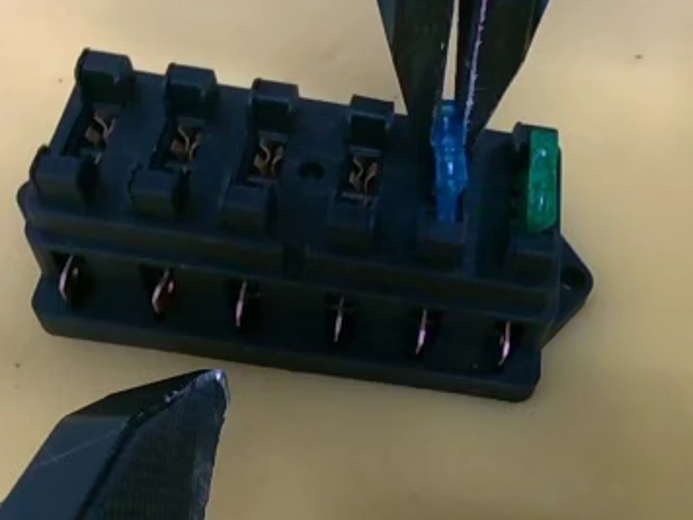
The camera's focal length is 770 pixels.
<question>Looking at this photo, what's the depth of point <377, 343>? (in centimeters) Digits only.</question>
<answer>13.5</answer>
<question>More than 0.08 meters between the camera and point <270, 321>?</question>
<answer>Yes</answer>
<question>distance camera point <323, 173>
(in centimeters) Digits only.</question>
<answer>13.4</answer>
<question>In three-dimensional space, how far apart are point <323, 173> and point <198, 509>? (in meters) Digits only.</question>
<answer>0.063</answer>
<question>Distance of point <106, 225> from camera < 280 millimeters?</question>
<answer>Yes</answer>
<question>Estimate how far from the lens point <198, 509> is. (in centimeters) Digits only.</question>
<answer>9.1</answer>
